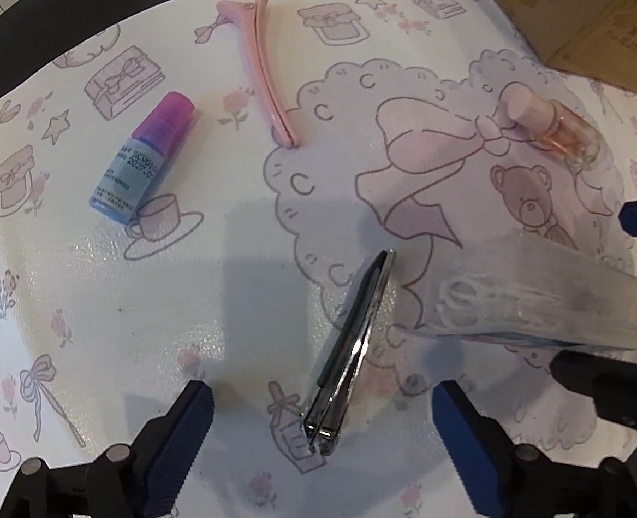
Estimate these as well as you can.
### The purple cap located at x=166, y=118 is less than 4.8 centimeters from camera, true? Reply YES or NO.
NO

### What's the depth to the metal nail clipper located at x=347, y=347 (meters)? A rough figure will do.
~0.11 meters

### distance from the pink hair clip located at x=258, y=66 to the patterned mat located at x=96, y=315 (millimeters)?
~121 millimeters

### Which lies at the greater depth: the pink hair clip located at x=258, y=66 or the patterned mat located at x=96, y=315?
the pink hair clip

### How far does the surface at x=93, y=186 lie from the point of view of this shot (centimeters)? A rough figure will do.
~11 centimeters

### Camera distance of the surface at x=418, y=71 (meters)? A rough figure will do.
~0.14 meters

